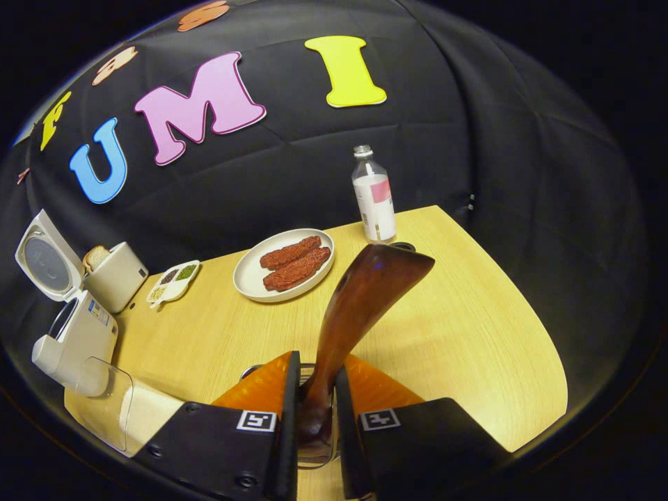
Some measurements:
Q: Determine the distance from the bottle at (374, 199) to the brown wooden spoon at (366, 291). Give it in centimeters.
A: 28.9 cm
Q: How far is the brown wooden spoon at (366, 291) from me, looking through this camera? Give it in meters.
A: 0.089 m
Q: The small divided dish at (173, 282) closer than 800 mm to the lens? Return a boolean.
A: true
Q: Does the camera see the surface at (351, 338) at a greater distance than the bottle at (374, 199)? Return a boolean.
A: false
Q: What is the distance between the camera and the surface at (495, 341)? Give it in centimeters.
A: 18.1 cm
